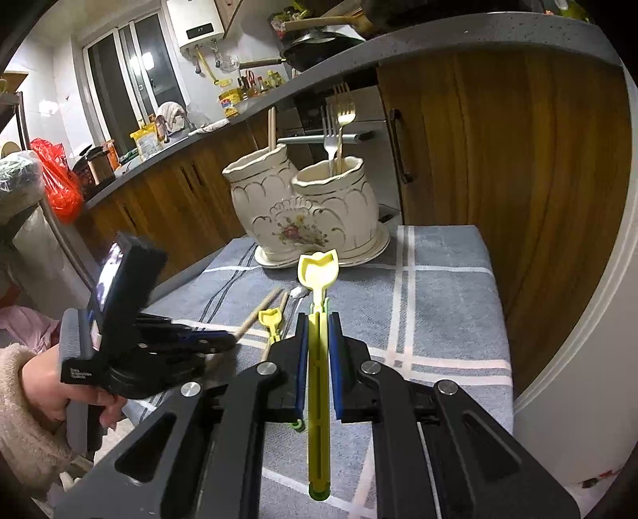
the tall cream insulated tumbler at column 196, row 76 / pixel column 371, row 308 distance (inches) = Not in view
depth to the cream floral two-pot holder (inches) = 9.9
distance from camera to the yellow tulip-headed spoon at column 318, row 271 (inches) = 5.7
